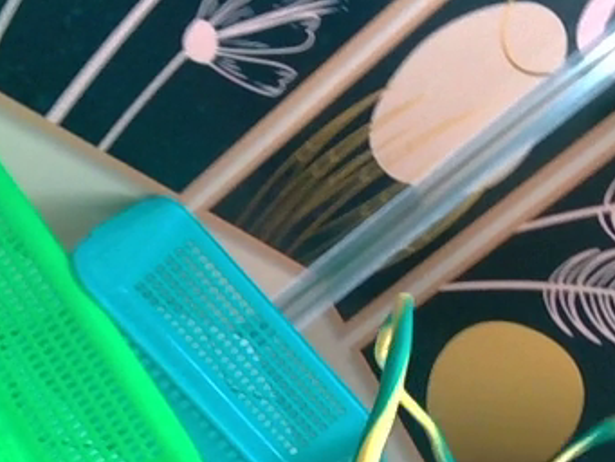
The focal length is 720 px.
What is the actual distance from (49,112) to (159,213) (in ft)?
0.464

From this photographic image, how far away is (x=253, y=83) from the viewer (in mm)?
677

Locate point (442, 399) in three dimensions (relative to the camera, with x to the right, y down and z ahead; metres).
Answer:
(0.160, 0.200, 0.825)

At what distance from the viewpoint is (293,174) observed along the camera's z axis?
0.793 m

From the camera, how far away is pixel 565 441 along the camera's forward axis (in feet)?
2.423

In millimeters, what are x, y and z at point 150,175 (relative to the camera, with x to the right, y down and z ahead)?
(-152, -52, 705)

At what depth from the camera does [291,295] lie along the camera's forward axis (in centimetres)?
94.9

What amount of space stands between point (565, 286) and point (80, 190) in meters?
0.526

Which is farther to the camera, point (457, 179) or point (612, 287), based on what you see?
point (457, 179)

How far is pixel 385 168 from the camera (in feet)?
2.806

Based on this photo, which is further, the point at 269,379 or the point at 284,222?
the point at 284,222

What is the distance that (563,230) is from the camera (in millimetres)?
817

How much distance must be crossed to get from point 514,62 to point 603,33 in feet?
0.391

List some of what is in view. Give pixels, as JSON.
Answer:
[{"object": "yellow-green wire", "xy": [370, 457]}]

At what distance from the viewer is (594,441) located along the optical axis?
72.3cm

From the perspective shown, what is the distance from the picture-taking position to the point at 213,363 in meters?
0.767

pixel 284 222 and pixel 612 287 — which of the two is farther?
pixel 284 222

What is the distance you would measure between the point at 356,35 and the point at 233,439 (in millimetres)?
391
